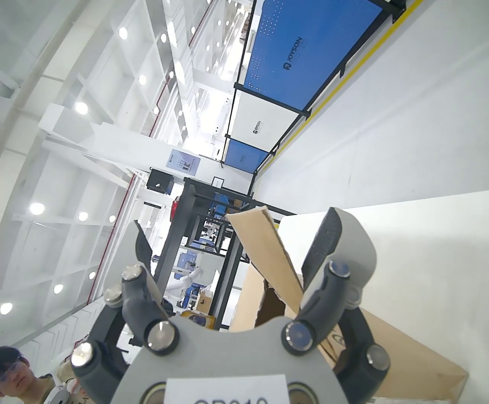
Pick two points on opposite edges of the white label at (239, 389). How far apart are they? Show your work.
Real span ~ 3.2 cm
Endpoints: (165, 389), (287, 389)
Apparent span = 287 - 165 = 122 px
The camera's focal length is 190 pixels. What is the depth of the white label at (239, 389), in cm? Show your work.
Distance from the camera = focal length * real span / apparent span = 190 * 3.2 / 122 = 5.0 cm
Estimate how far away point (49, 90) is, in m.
2.615
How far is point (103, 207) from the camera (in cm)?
453.4
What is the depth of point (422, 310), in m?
0.202
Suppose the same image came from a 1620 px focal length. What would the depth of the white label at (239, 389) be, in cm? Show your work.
Distance from the camera = focal length * real span / apparent span = 1620 * 3.2 / 122 = 42.5 cm
